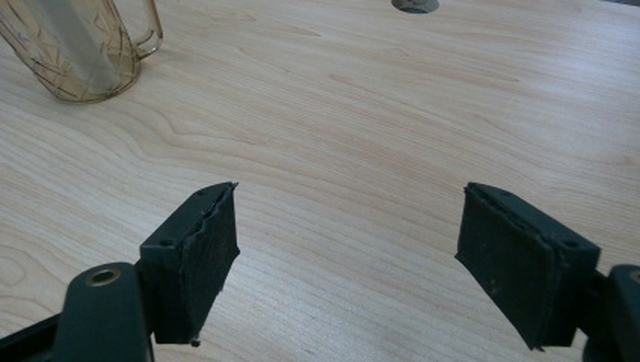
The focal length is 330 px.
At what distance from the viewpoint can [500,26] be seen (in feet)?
1.023

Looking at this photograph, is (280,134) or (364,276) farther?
(280,134)

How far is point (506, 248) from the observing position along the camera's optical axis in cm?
7.9

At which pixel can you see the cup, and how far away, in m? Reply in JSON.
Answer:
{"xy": [74, 49], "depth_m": 0.221}

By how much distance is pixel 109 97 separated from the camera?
0.252 meters

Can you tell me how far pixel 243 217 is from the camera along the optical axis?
0.616ft

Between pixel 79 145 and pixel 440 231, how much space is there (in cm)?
24.1

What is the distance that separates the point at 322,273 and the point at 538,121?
0.191 meters

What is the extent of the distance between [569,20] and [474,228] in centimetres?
34.7

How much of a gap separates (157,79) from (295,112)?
122mm

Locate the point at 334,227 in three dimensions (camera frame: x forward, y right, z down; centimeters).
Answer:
(18.3, 0.9, 2.5)

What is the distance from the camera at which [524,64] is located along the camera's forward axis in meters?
0.274

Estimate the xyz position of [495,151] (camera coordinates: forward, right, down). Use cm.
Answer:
(21.5, 11.7, -2.0)

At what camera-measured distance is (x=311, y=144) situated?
221 mm

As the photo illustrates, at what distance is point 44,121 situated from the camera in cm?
23.9

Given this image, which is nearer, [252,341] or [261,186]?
[252,341]

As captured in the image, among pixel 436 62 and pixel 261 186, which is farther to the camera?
pixel 436 62

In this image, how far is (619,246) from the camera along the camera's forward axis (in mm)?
174
